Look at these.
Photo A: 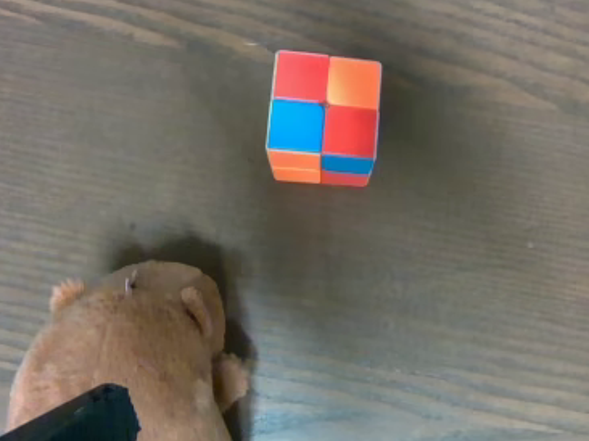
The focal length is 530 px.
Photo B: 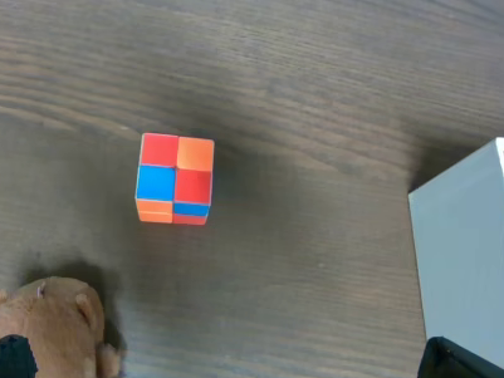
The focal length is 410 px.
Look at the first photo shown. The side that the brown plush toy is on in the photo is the left.
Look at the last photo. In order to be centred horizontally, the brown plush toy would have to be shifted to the right.
